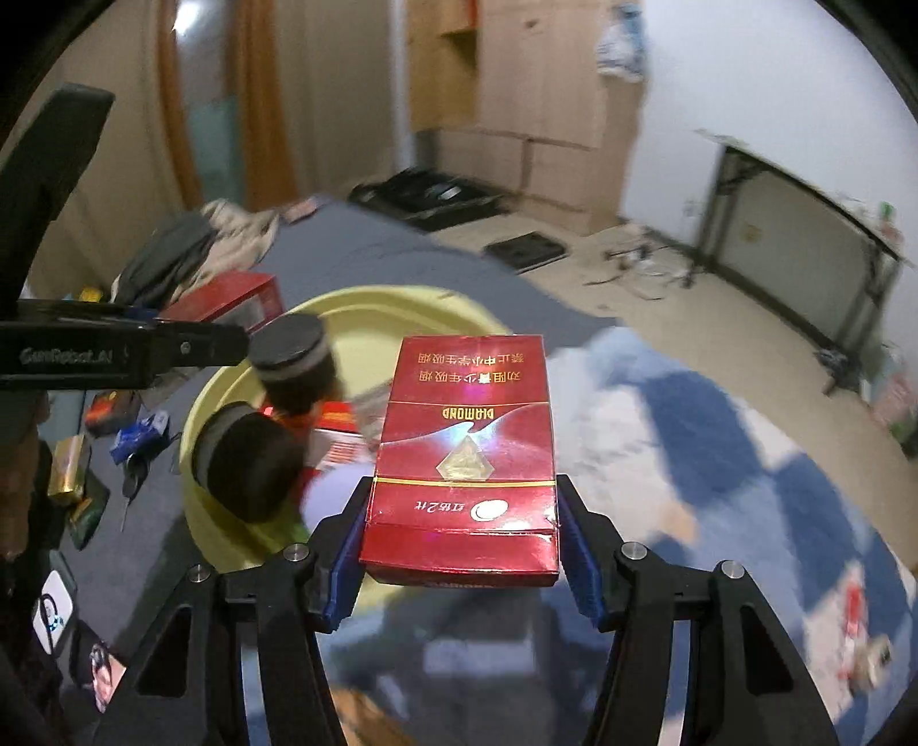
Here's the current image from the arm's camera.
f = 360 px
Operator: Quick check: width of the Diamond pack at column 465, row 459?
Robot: 52 millimeters or so.
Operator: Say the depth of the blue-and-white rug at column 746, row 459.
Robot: It's roughly 213 millimeters from the lens.
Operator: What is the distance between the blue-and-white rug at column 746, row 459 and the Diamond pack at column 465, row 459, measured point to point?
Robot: Just about 249 millimeters.
